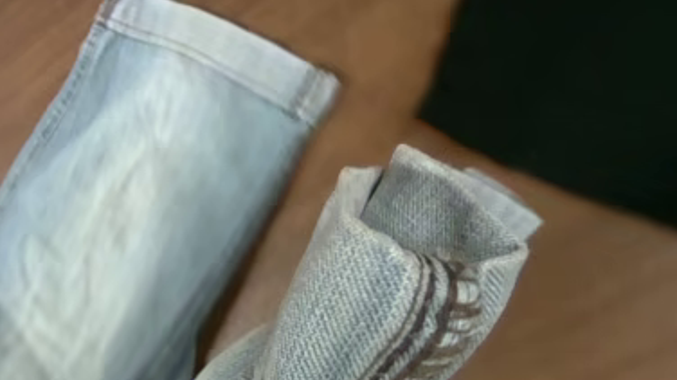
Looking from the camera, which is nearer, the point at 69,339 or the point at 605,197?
the point at 605,197

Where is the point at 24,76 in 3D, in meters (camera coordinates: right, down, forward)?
(-0.250, -0.090, 0.468)

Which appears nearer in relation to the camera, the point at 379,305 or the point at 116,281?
the point at 379,305

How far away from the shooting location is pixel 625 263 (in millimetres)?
319

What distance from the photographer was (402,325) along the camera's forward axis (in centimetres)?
8.7

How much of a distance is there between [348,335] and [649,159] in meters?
0.289

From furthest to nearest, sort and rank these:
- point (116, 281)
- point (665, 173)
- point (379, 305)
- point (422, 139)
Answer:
point (116, 281) > point (422, 139) > point (665, 173) > point (379, 305)

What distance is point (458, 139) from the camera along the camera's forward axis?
353 millimetres

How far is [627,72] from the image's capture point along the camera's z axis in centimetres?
32.8

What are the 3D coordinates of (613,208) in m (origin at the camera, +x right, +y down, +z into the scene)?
(0.151, 0.010, 0.324)

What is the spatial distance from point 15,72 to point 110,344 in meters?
0.235

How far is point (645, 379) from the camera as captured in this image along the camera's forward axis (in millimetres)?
307

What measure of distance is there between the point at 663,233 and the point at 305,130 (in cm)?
21.9

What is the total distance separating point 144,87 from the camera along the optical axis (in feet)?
1.412

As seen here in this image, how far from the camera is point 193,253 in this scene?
0.400m

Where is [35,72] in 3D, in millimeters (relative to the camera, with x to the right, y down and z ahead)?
(-240, -92, 465)

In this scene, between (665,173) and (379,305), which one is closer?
(379,305)

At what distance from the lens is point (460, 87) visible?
356 millimetres

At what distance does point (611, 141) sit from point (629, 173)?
20 millimetres

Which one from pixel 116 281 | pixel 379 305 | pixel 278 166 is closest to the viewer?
pixel 379 305

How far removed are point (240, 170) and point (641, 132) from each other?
0.244 m

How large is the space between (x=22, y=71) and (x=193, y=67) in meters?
0.158

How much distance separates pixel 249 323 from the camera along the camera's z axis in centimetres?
38.0
